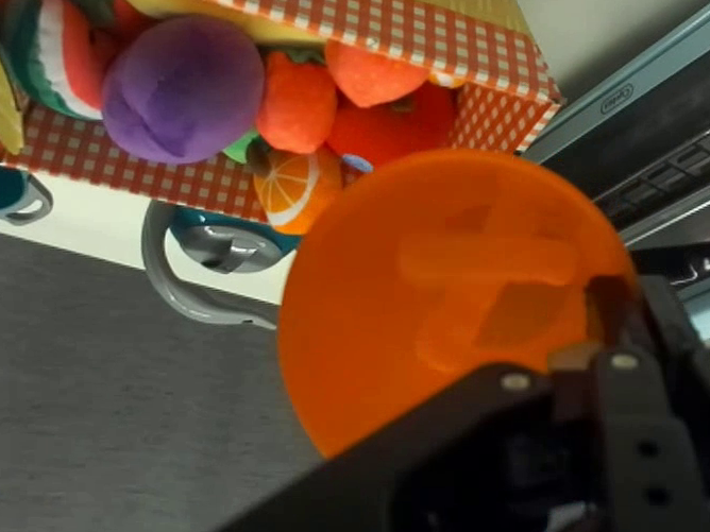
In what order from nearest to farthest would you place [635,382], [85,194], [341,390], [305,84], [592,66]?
[635,382]
[341,390]
[305,84]
[592,66]
[85,194]

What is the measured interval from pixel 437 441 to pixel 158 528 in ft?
3.593

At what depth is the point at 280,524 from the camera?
0.095m

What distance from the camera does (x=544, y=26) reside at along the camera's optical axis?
0.451 metres

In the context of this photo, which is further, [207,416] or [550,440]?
[207,416]

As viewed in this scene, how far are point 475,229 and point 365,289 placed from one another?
0.030 m

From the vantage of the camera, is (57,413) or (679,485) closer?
(679,485)

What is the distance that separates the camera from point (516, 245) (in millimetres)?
183

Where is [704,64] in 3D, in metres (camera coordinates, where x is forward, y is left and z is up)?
(0.397, -0.189, 0.110)

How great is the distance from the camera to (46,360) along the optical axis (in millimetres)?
1129

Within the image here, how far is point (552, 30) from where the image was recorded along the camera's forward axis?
0.454 m

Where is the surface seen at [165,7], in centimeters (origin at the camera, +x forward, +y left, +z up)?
(37.4, 8.6, 12.0)

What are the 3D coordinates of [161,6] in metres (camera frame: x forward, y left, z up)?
(0.373, 0.088, 0.120)

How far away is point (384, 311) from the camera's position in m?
0.187

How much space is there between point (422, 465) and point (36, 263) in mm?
1154

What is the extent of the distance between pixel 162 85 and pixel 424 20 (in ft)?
0.403

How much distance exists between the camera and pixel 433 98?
0.447 meters

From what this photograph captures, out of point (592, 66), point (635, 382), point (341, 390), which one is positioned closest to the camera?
point (635, 382)

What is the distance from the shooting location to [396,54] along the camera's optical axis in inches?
13.73

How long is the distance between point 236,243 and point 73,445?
0.656 metres

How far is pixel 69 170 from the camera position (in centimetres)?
46.1

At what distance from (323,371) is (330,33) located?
20.1 centimetres
